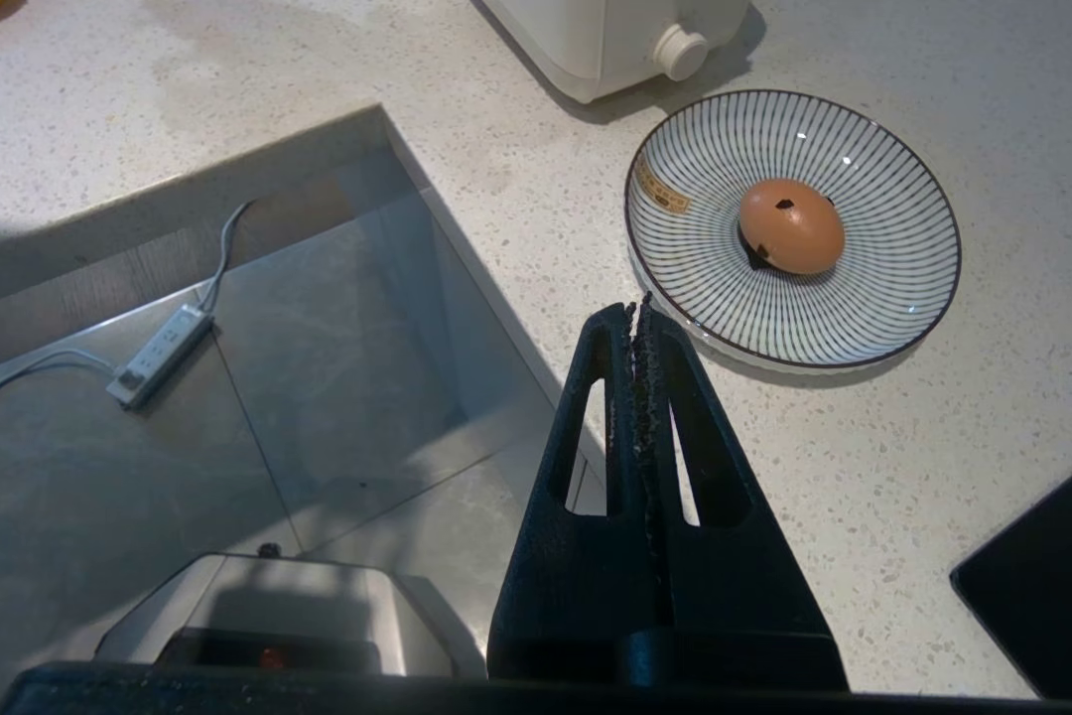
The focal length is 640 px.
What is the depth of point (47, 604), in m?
1.009
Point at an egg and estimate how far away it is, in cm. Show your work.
Position in the image: (792, 229)
Edges: (744, 195), (838, 256)
Apparent span = sqrt((838 - 744)**2 + (256 - 195)**2) = 112 px
Actual span ~ 5.7 cm
Distance from the camera = focal length * actual span / apparent span = 640 * 5.7 / 112 = 32.6 cm
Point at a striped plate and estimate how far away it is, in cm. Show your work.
Position in the image: (837, 319)
Edges: (628, 230), (957, 230)
Apparent span = 957 - 628 = 329 px
Actual span ~ 18.1 cm
Distance from the camera = focal length * actual span / apparent span = 640 * 18.1 / 329 = 35.2 cm
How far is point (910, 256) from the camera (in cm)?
35.3
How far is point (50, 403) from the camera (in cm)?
114.5
